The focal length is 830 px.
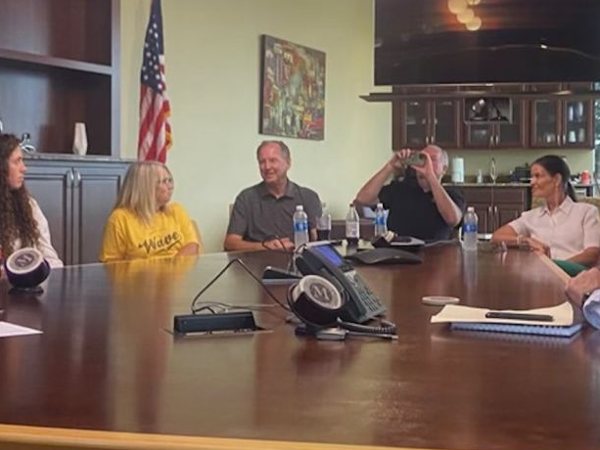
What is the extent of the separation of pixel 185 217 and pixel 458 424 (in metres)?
3.08

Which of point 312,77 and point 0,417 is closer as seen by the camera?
point 0,417

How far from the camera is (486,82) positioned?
20.2 feet

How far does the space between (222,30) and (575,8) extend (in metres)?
2.80

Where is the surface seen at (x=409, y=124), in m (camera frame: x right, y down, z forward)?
(1.24, -1.13, 9.23)

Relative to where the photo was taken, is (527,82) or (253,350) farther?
(527,82)

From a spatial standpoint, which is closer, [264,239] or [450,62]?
[264,239]

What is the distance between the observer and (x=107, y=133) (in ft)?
17.7

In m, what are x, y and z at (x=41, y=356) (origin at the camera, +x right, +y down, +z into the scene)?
(-0.40, 0.20, 1.32)

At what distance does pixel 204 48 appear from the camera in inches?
260

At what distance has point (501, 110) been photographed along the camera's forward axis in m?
8.60

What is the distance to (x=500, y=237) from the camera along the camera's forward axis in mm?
3910

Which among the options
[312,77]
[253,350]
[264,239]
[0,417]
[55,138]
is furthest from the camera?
[312,77]

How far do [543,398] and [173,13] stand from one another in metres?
5.68

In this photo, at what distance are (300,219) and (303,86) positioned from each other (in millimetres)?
4871

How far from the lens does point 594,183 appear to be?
9.24 metres

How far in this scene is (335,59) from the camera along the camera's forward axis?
8495 mm

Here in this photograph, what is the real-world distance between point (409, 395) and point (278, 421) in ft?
0.64

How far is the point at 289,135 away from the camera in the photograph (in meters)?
7.73

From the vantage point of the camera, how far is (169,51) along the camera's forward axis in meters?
6.30

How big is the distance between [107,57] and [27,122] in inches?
25.9

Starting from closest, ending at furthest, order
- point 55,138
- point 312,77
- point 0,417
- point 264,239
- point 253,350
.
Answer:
point 0,417 → point 253,350 → point 264,239 → point 55,138 → point 312,77

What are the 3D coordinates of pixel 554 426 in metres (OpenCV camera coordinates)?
(0.29, 0.23, 0.93)
